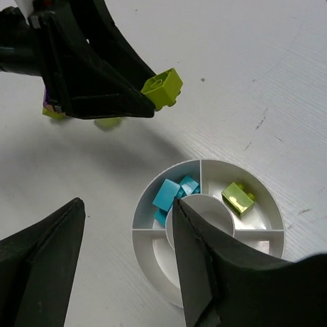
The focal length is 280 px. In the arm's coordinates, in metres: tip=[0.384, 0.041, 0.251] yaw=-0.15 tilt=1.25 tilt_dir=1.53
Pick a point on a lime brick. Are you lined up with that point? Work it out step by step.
Lime brick: pixel (162, 88)
Going straight down, the gripper lands at: (190, 246)
Error right in the image ≈ 0.006 m (as if seen from straight overhead; perspective puts the point's pixel left of the landing spot)
Error up in the image ≈ 0.121 m
Image right, in the arm's axes = (cos(yaw), sin(yaw)) = (cos(-0.15), sin(-0.15)) = (0.989, -0.149)
Image up, in the arm's axes = (-sin(yaw), cos(yaw)) = (0.149, 0.989)
Move = error right × image right + error up × image up = 0.006 × (0.989, -0.149) + 0.121 × (0.149, 0.989) = (0.024, 0.119) m
Target = tip + move = (0.384, 0.041) + (0.024, 0.119) = (0.408, 0.160) m
Length of the move = √(0.024² + 0.119²) = 0.121 m
Lined up (within 0.02 m)? 0.121 ≥ 0.02, so no
